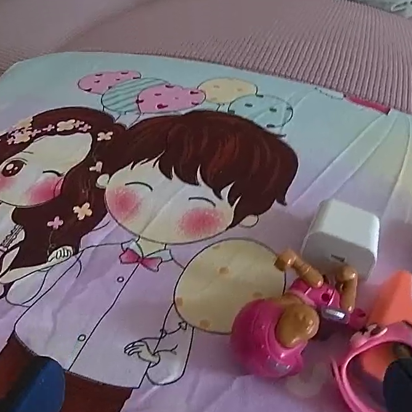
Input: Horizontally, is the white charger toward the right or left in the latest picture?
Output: right
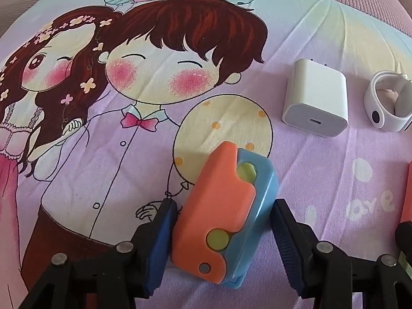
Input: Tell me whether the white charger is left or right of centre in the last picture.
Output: right
